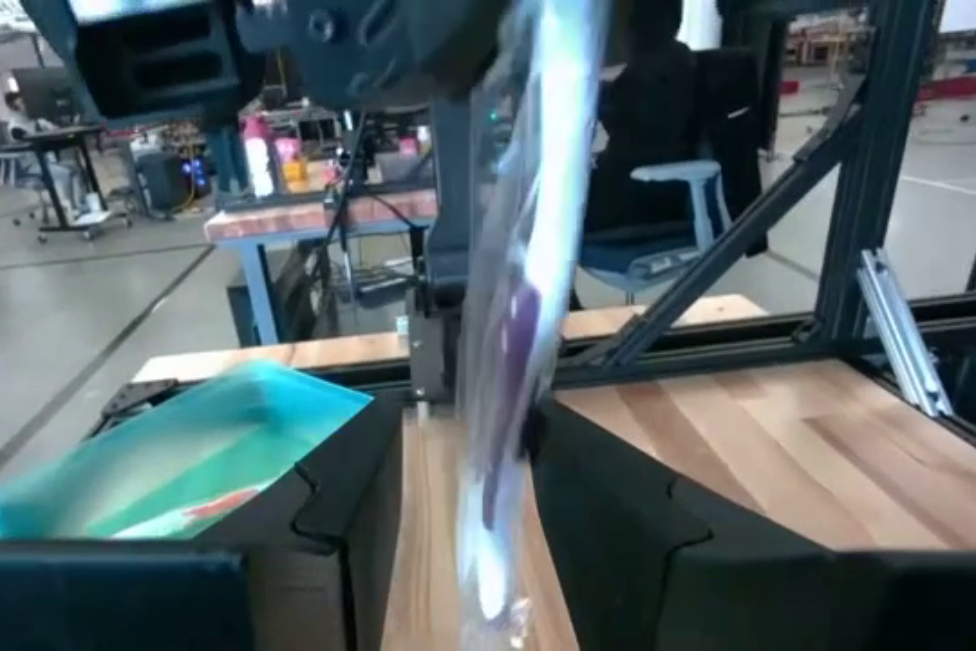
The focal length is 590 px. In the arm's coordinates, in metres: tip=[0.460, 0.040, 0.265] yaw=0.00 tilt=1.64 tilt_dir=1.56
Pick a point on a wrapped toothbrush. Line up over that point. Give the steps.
Wrapped toothbrush: pixel (528, 344)
Where the gripper would land: (467, 432)
Offset right in the image ~ 0.009 m
Offset up in the image ~ -0.020 m (measured in the arm's xy plane; from this camera angle, the point appears above the landing spot)
Image right, in the arm's axes = (cos(yaw), sin(yaw)) = (cos(0.00), sin(0.00)) = (1.000, 0.000)
Image up, in the arm's axes = (-sin(yaw), cos(yaw)) = (0.000, 1.000)
Move = offset right * image right + offset up * image up = 0.009 * (1.000, 0.000) + (-0.020) * (0.000, 1.000) = (0.009, -0.020) m
Target = tip + move = (0.460, 0.040) + (0.009, -0.020) = (0.469, 0.020) m
Length of the move = sqrt(0.009**2 + (-0.020)**2) = 0.022 m
Lined up before moving (within 0.02 m)? 0.022 >= 0.02, so no
